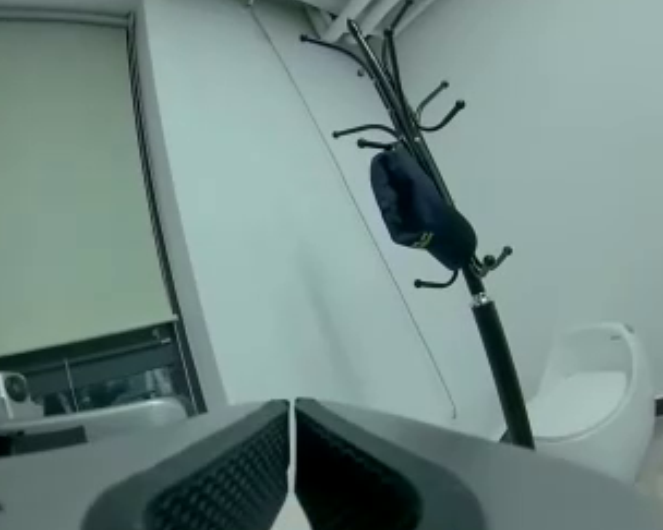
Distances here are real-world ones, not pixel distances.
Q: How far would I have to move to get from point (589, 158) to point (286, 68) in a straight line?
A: ~153 cm.
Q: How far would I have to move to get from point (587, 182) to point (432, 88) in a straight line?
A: ~103 cm.
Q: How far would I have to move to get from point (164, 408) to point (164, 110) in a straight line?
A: ~116 cm.
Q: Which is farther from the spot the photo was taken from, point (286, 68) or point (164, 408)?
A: Point (286, 68).
